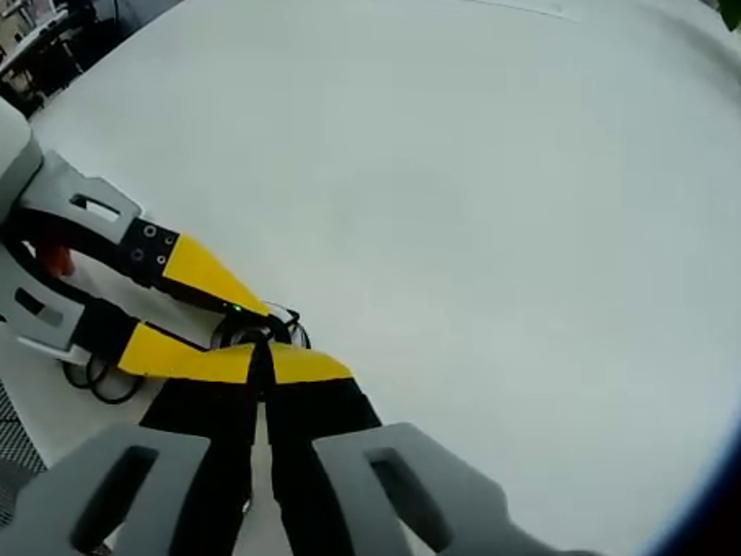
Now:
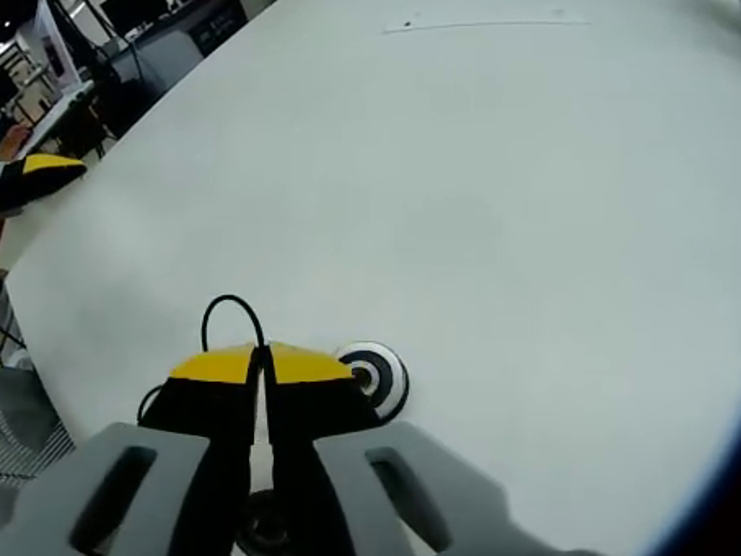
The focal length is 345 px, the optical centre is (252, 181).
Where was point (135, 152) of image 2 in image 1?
[99, 86]
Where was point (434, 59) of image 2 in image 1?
[421, 27]
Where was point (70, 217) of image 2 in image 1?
hidden
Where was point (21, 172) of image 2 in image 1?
moved
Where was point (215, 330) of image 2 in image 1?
hidden
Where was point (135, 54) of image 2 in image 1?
out of view
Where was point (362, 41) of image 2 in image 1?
[348, 0]
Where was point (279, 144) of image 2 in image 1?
[245, 88]
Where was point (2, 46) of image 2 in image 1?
out of view
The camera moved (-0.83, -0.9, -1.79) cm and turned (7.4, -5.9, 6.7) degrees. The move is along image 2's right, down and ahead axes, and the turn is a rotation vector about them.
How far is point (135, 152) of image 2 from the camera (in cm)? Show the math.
Match in image 1: (99, 86)
Lens distortion: too large to triangulate
Depth ≈ 52.8 cm
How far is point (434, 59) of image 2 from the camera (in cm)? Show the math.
Match in image 1: (421, 27)
Lens distortion: too large to triangulate
Depth ≈ 31.8 cm
